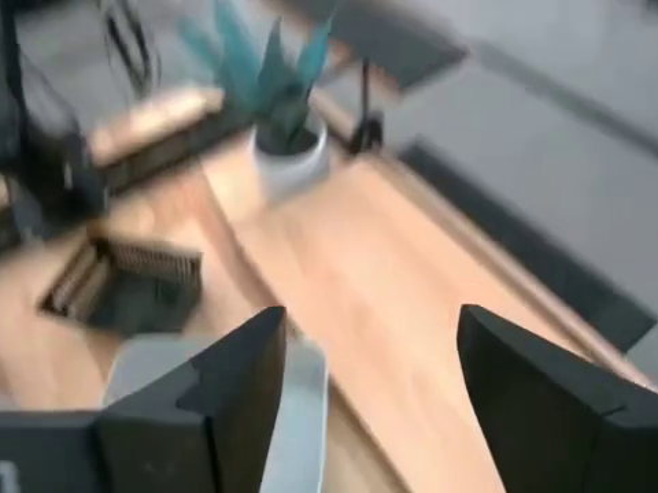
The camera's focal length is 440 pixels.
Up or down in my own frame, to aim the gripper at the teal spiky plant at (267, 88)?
Up.
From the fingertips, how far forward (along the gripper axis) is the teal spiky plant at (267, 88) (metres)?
Approx. 0.418 m.
